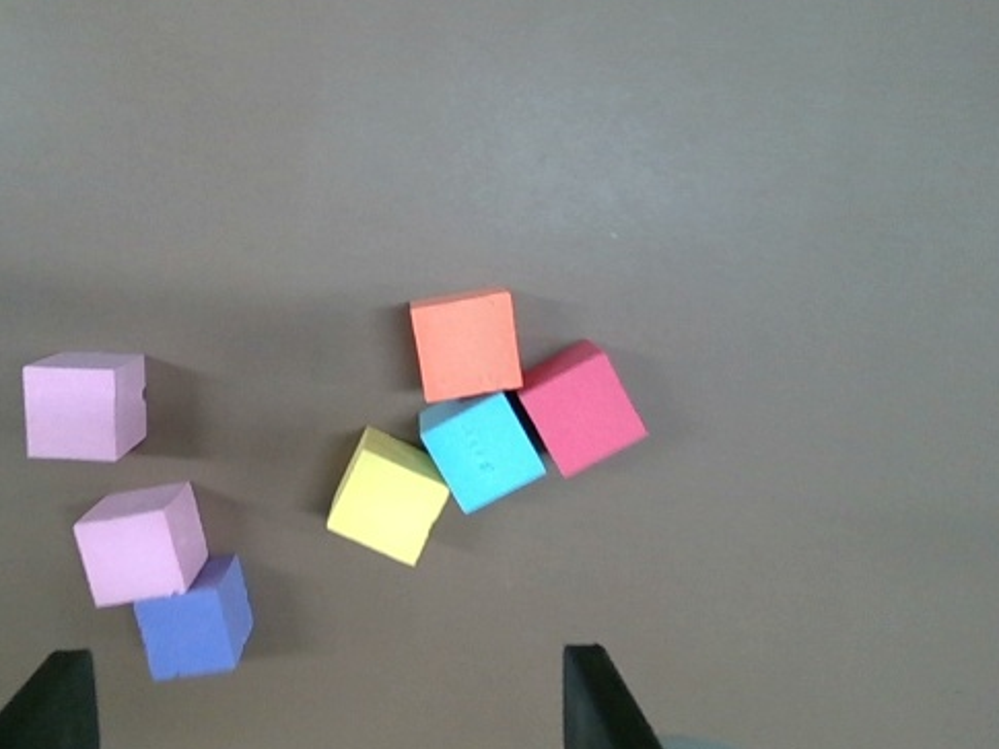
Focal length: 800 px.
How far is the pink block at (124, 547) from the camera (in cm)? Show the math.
Actual span ≈ 8.1 cm
Edge pixels: (80, 555), (202, 534)
Span in the image = √((202 - 80)² + (555 - 534)²) = 124 px
Depth = focal length × actual span / span in the image = 800 × 8.1 / 124 = 52.3 cm
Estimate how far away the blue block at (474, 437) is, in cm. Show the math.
Actual span ≈ 6.5 cm
Edge pixels: (457, 402), (503, 494)
Span in the image = √((503 - 457)² + (494 - 402)²) = 103 px
Depth = focal length × actual span / span in the image = 800 × 6.5 / 103 = 50.5 cm
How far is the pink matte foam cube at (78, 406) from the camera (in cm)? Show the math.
Actual span ≈ 7.5 cm
Edge pixels: (25, 406), (145, 406)
Span in the image = 145 - 25 = 120 px
Depth = focal length × actual span / span in the image = 800 × 7.5 / 120 = 50.0 cm
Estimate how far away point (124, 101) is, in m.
0.526
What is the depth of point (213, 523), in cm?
58.0
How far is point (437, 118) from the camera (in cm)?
51.9
